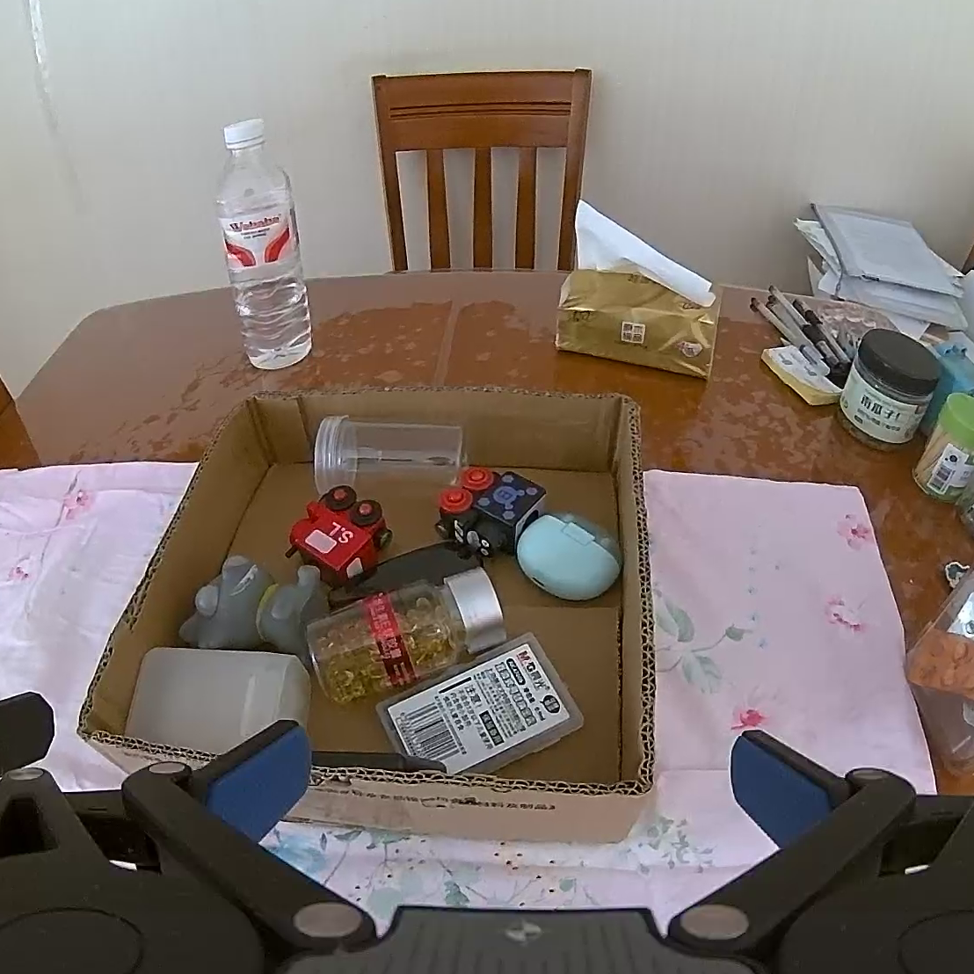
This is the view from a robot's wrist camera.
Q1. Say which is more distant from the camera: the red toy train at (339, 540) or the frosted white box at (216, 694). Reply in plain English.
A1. Depth comparison of the red toy train at (339, 540) and the frosted white box at (216, 694): the farther is the red toy train.

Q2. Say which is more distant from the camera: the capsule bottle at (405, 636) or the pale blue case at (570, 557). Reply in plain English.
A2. Depth comparison of the capsule bottle at (405, 636) and the pale blue case at (570, 557): the farther is the pale blue case.

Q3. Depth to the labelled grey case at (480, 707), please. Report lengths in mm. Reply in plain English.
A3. The z-distance from the camera to the labelled grey case at (480, 707) is 309 millimeters.

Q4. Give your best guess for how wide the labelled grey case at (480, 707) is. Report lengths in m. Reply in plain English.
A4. Measured across, the labelled grey case at (480, 707) comes to 0.052 meters.

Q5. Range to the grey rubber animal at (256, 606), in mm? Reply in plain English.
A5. The grey rubber animal at (256, 606) has a depth from the camera of 309 millimeters.

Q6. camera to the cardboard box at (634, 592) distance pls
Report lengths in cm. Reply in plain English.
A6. The estimated depth of the cardboard box at (634, 592) from the camera is 31.0 centimeters.

